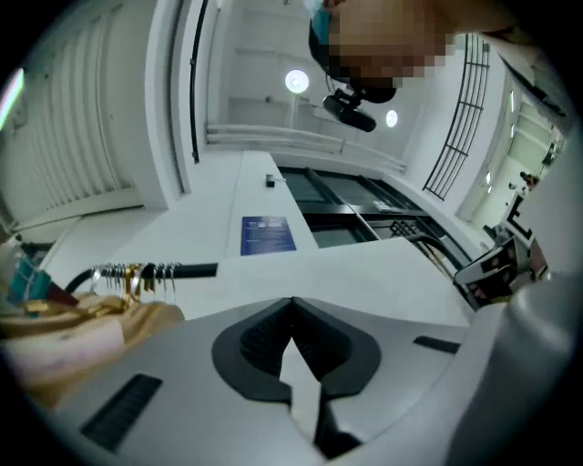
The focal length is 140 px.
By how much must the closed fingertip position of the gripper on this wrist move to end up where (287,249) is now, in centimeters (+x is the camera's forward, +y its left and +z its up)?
(63.0, 2.1, -5.4)

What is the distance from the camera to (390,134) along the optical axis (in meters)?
3.27

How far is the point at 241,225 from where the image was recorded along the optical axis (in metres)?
0.83

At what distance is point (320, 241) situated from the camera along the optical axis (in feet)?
4.83

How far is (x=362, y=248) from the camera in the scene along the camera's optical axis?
277 millimetres

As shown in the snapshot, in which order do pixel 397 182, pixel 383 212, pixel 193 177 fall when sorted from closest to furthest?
1. pixel 193 177
2. pixel 383 212
3. pixel 397 182

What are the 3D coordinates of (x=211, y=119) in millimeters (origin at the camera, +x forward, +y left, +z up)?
(2277, 1694, 2410)

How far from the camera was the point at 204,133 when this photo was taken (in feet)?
7.38

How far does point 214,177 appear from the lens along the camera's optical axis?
1.36 metres

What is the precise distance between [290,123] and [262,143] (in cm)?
97.0

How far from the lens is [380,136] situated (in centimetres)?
334.9

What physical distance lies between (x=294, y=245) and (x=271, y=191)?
67.3 centimetres

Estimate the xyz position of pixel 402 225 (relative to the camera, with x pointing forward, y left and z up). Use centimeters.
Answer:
(177.7, -173.0, 7.5)

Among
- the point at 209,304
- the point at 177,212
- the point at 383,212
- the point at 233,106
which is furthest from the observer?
the point at 233,106

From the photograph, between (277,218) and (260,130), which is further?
(260,130)

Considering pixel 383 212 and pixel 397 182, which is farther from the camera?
pixel 397 182

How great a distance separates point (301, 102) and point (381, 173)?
10.078 feet

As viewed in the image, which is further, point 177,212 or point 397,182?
point 397,182

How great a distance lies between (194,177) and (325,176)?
2993mm

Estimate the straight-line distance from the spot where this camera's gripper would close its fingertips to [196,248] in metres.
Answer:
0.74

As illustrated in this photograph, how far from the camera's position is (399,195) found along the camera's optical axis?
3157 millimetres

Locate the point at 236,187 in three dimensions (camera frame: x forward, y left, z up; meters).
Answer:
(1.210, 0.498, 0.395)

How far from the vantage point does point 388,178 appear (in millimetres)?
3521

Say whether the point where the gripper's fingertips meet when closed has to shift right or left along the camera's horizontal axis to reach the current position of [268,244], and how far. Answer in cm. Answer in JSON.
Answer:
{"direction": "left", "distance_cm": 12.6}

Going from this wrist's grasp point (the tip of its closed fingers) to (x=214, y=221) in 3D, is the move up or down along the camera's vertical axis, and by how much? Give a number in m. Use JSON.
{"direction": "up", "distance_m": 0.109}

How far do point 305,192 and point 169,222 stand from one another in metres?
2.13

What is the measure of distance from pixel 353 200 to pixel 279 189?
5.975ft
